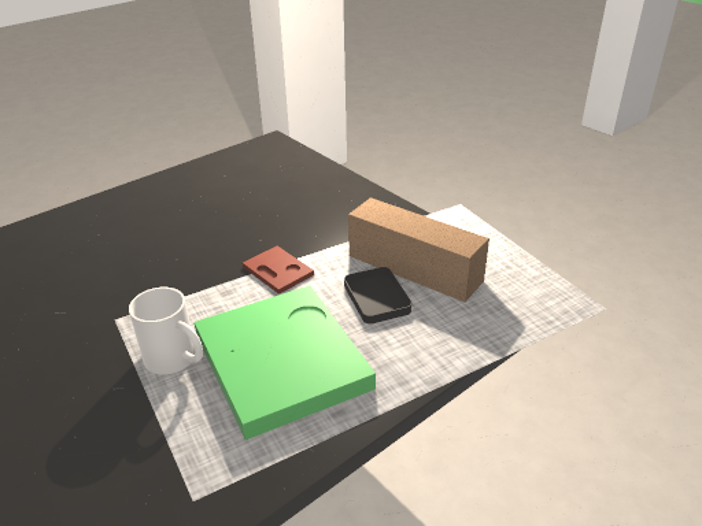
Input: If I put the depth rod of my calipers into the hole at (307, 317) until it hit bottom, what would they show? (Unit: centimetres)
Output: 0.4cm
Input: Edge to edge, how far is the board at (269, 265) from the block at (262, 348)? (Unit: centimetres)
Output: 3.5cm
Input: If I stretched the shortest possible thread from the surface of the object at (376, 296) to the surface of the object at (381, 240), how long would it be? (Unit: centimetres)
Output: 0.8cm
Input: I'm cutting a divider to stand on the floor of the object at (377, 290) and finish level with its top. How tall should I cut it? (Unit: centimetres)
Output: 1.4cm
